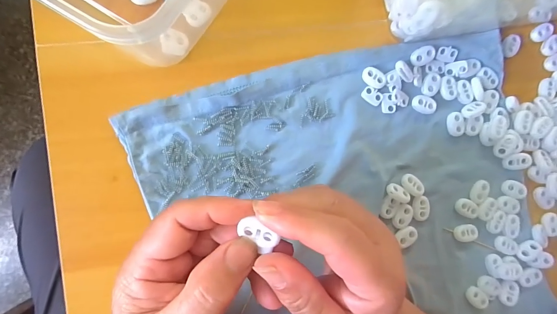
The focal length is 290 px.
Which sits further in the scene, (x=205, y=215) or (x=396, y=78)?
(x=396, y=78)

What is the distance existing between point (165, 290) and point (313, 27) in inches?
9.36

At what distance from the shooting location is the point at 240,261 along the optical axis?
5.61 inches

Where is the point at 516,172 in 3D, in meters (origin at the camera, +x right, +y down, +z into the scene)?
(0.222, 0.014, 0.270)

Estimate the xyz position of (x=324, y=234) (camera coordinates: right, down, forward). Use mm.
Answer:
(21, 35, 132)

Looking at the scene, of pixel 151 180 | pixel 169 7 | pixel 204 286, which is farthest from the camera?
pixel 151 180

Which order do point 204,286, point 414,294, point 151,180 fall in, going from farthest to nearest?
1. point 414,294
2. point 151,180
3. point 204,286

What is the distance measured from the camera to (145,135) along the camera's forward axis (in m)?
0.235

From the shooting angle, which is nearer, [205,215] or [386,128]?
[205,215]

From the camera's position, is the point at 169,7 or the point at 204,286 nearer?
the point at 204,286

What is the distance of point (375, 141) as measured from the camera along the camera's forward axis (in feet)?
0.851

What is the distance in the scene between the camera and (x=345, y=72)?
258 mm

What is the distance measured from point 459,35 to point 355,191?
0.570ft

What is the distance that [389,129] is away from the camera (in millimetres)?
262

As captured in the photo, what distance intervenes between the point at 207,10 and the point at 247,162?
0.131 meters

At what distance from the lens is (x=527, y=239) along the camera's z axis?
272 millimetres

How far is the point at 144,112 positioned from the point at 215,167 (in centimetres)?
7.0

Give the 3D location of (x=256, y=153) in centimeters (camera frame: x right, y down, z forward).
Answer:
(-1.9, -0.3, 24.4)

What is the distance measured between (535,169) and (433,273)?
0.461 ft

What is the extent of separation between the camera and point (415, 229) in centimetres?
25.4

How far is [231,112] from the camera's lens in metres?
0.242

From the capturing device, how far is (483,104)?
0.866 ft

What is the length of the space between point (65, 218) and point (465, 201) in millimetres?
342
